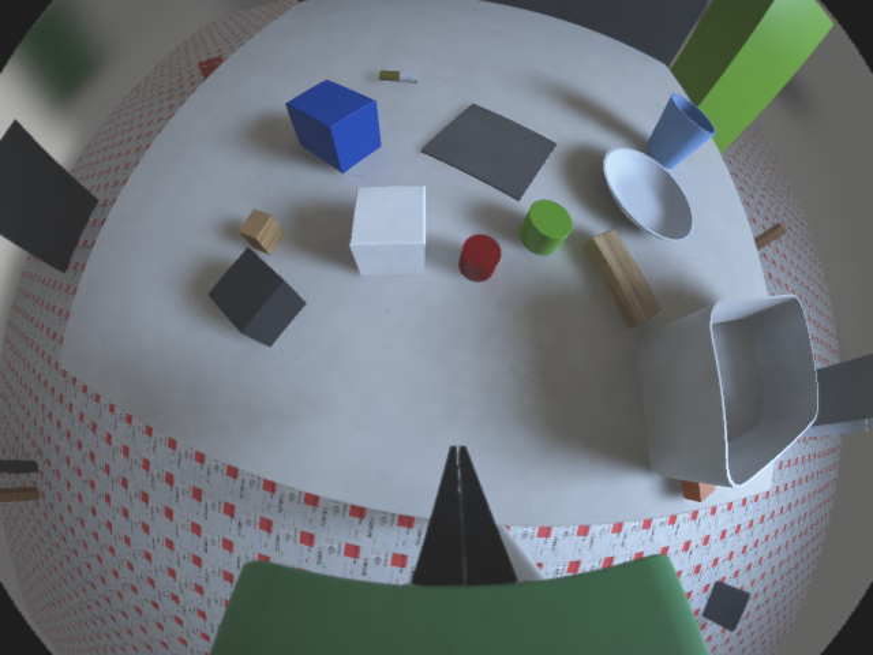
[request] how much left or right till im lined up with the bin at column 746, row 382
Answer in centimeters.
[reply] The lateral shift required before the jaws line up with the bin at column 746, row 382 is 34.8 cm to the right.
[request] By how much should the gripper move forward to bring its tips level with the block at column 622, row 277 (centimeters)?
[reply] Depth-wise, along the approach, the block at column 622, row 277 lies in front of the fingers by 12.1 cm.
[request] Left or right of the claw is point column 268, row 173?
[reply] In the photo, point column 268, row 173 is found to the left of the gripper.
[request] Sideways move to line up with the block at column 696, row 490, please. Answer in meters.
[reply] Seen from the wrist camera, the block at column 696, row 490 is offset from the fingertips by 0.223 m to the right.
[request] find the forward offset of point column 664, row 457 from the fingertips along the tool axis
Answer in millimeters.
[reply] Moving straight along its axis, the tool tip reaches the level of point column 664, row 457 after 25 mm.
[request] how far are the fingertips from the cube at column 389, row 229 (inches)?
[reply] The gap between the jaw tips and the cube at column 389, row 229 is about 5.5 in.
